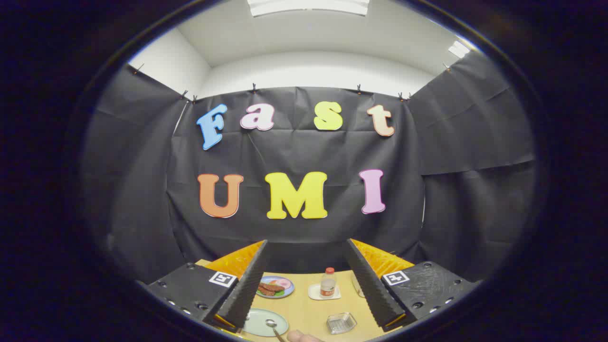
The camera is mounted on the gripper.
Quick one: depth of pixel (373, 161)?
Around 91 cm.
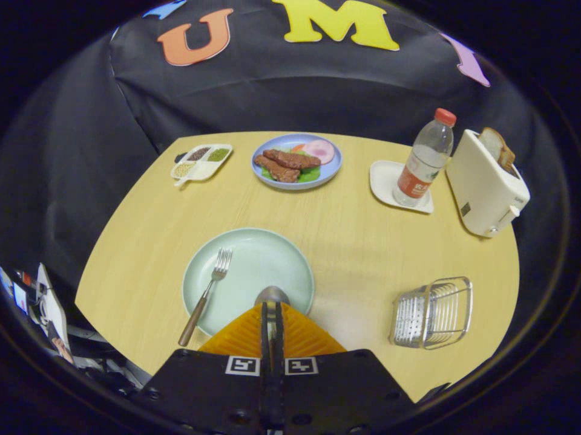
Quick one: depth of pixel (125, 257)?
Around 31 cm.
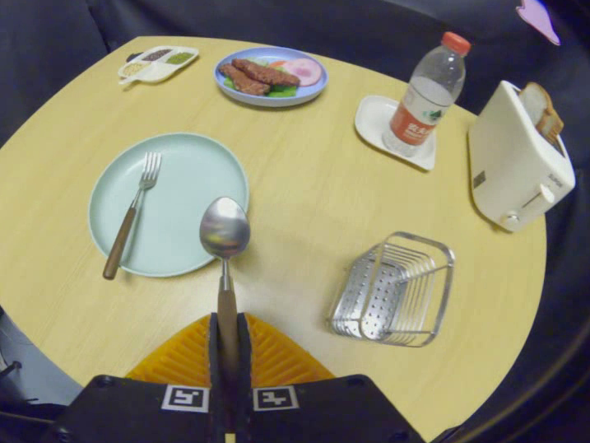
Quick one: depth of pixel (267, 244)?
Around 29 cm.
